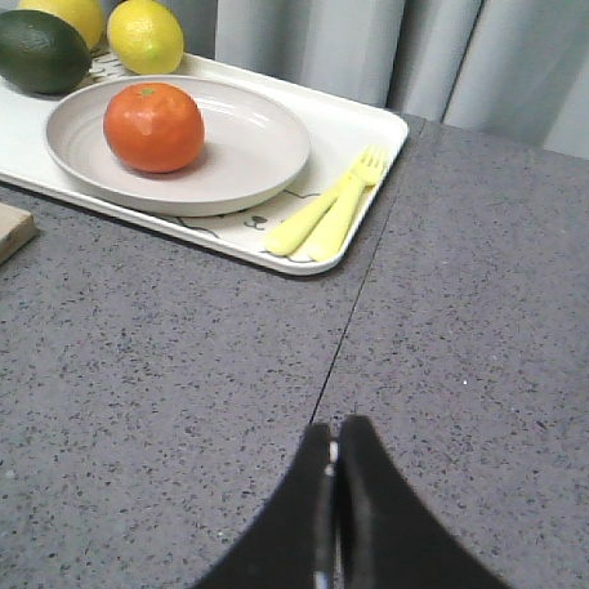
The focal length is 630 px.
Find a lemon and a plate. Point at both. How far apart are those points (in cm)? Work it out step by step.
Lemon: pixel (144, 31), depth ≈ 56.6 cm
Plate: pixel (255, 151), depth ≈ 53.9 cm
Gap in the image plane ≈ 15.0 cm
Depth gap = 56.6 − 53.9 = 2.7 cm
Straight-line distance = √(gap in the image plane² + depth gap²) = √(15.0² + 2.7²) = 15.2 cm
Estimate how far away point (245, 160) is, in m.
0.523
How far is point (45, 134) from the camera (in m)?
0.450
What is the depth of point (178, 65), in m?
0.638
